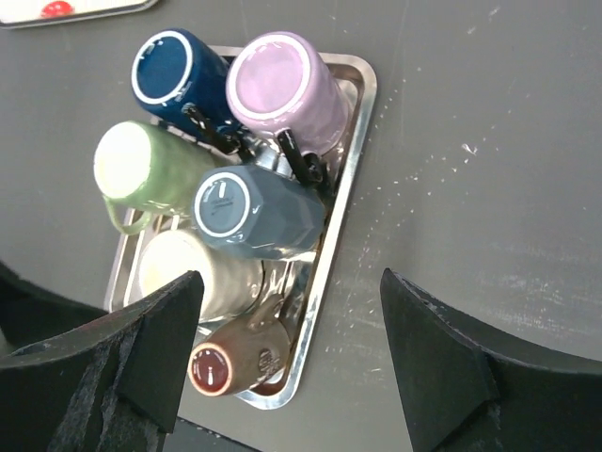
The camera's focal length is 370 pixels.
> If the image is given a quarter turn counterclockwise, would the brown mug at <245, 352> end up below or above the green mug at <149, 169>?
Above
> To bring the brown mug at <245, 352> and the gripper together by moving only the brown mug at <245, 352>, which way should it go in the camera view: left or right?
Right
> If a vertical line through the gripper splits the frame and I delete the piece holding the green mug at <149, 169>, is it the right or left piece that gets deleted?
Left
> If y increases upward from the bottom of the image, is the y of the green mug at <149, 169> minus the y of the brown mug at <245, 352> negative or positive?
Positive
